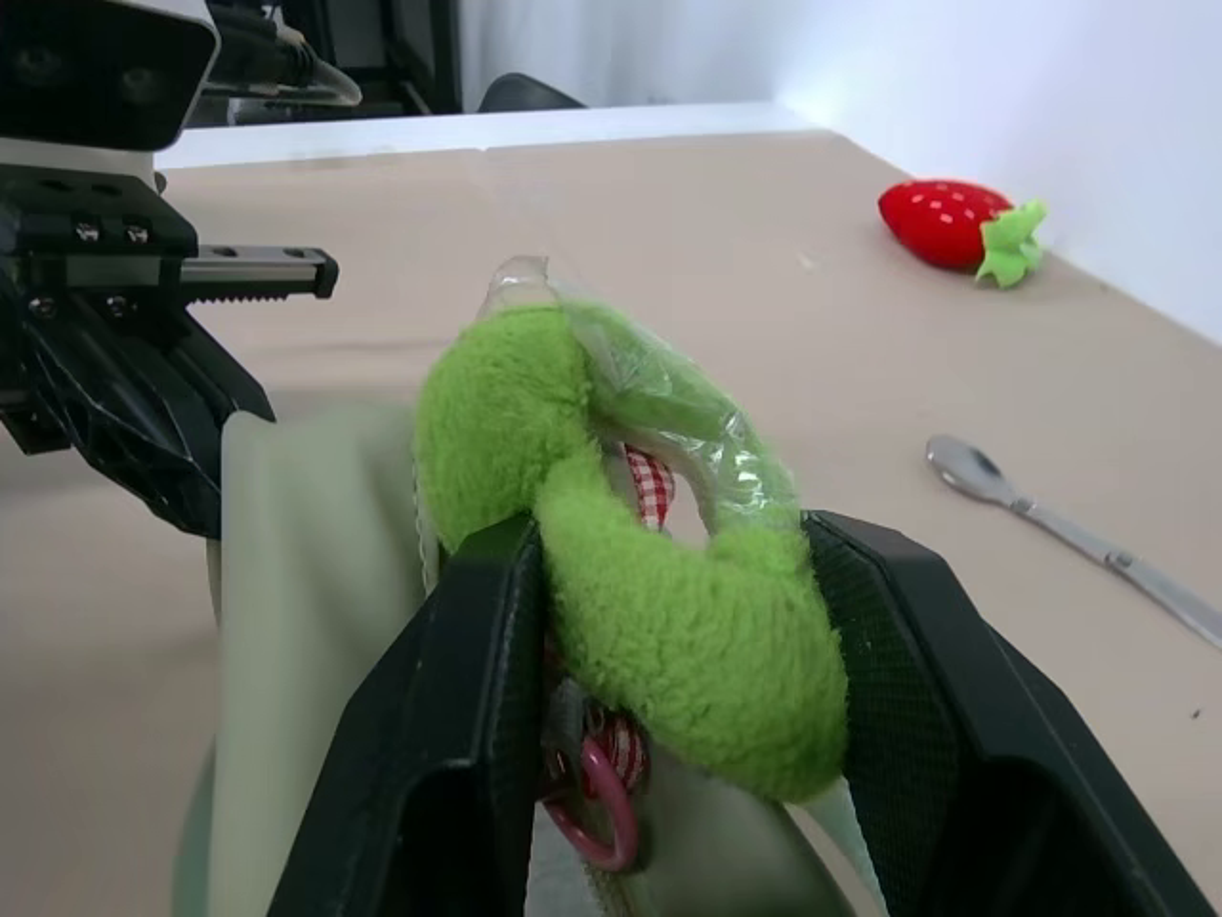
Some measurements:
Along its longest axis, the green plush keychain @ (711, 640) measures 6.2 cm.
